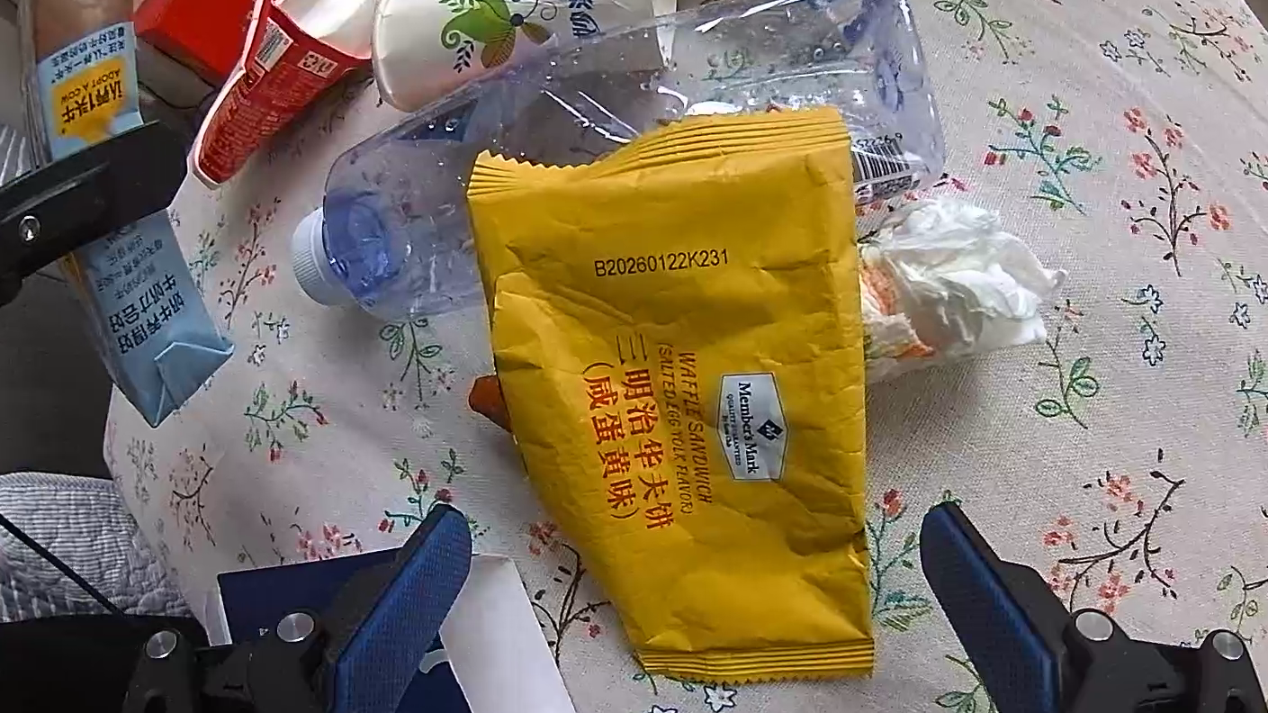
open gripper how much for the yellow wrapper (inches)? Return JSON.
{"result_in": 2.7}
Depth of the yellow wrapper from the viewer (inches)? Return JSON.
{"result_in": 4.0}
